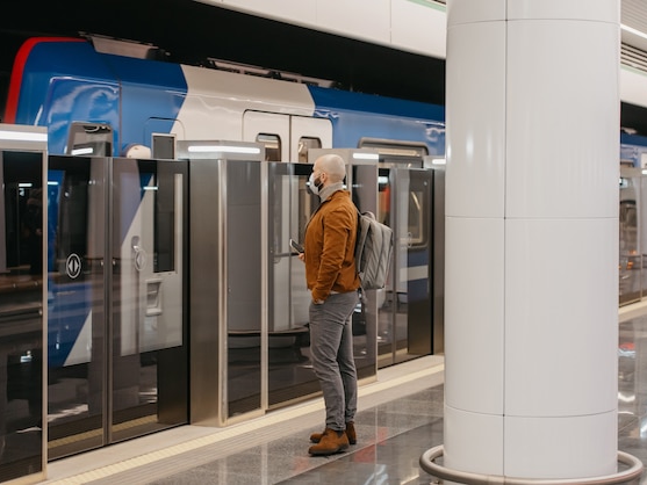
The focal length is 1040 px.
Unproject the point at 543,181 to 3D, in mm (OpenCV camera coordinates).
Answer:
(1047, -291, 4974)

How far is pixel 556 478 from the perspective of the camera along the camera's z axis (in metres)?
5.03

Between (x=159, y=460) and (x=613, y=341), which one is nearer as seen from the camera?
(x=613, y=341)

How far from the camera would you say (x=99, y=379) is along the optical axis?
6563 mm

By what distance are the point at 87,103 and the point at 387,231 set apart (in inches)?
107

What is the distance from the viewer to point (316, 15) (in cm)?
954

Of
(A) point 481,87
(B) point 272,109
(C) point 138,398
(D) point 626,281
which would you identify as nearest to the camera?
(A) point 481,87

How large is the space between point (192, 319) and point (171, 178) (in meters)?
0.99

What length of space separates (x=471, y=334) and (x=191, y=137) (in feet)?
13.7

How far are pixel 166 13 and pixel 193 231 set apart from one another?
4.99m

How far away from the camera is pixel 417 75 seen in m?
17.4

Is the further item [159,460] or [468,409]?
[159,460]

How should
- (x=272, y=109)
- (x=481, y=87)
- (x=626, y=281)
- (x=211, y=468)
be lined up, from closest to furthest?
(x=481, y=87)
(x=211, y=468)
(x=272, y=109)
(x=626, y=281)

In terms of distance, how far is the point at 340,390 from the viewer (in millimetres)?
6223

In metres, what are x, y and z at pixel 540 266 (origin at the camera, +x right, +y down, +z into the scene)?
(1.04, 0.11, 4.99)

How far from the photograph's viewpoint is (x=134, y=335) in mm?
6744

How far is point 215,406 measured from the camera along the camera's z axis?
7.07 metres

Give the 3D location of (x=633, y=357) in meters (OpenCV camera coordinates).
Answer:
(3.01, 1.12, 10.13)

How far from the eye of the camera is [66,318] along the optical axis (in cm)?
636

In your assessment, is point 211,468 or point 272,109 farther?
point 272,109

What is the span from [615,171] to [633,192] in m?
11.2

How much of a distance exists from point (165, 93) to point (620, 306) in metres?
8.76

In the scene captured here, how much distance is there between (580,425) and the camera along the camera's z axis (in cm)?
506
